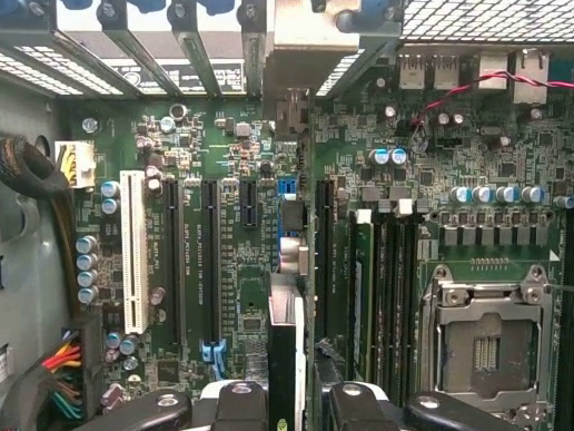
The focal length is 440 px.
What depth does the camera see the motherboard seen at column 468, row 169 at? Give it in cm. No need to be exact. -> 25 cm
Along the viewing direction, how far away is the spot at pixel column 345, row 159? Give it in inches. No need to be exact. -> 9 in
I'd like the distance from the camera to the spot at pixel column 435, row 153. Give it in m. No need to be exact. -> 0.24 m
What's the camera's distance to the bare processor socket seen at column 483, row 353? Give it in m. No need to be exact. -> 0.25 m
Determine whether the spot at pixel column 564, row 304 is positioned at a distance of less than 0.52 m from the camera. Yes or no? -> yes
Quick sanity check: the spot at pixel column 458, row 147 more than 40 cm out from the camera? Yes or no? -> no
